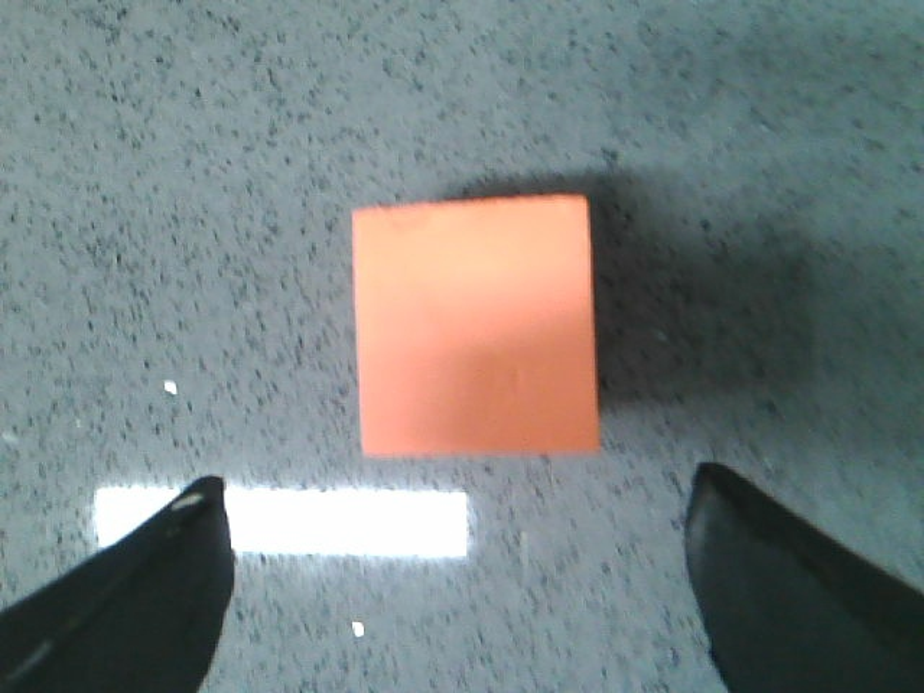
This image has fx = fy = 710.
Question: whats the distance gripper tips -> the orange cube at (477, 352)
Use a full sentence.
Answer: The gap between the jaw tips and the orange cube at (477, 352) is about 6.6cm.

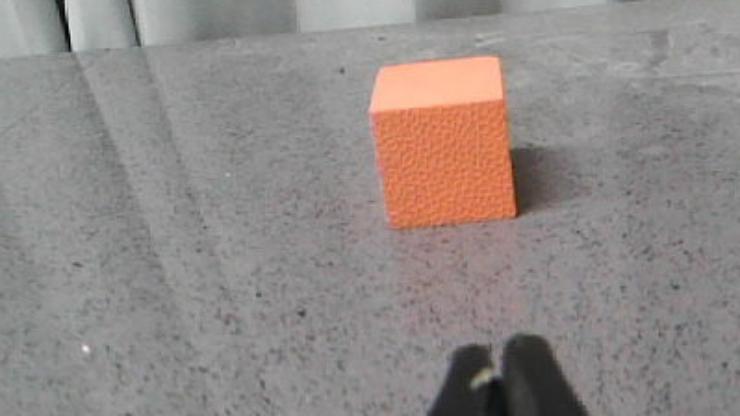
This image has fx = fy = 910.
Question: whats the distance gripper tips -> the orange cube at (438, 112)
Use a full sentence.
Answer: The gap between the jaw tips and the orange cube at (438, 112) is about 28.6cm.

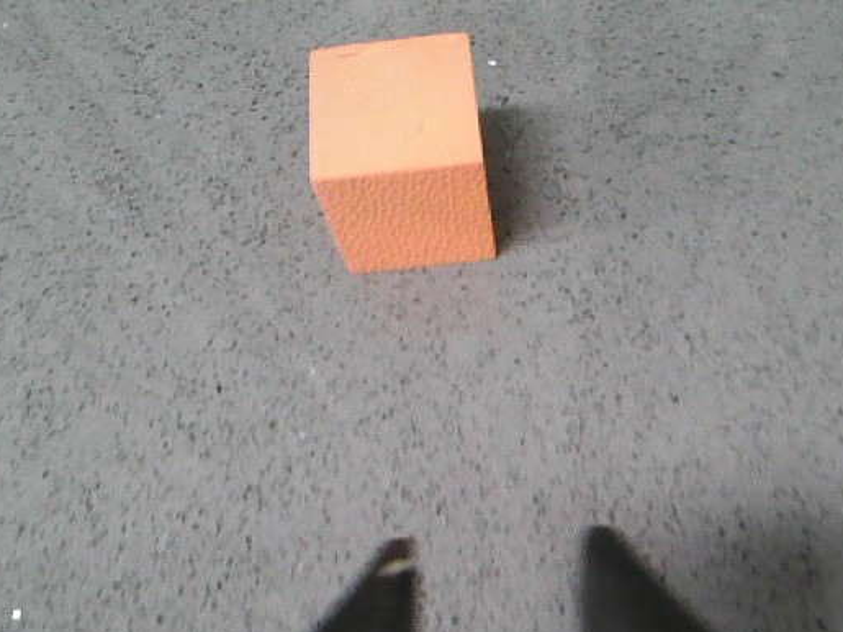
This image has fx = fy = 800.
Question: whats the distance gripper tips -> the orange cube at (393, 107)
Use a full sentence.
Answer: The gap between the jaw tips and the orange cube at (393, 107) is about 21.4cm.

